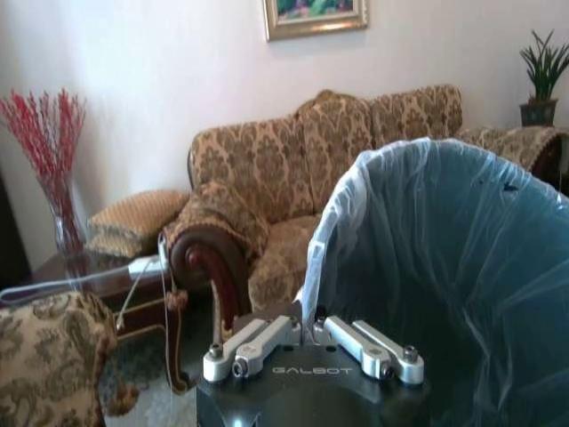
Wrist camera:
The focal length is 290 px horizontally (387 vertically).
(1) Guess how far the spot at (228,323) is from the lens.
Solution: Looks like 1.35 meters.
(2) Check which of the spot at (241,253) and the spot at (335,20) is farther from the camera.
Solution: The spot at (335,20) is further away.
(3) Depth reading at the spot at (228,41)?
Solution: 2.06 meters or so.
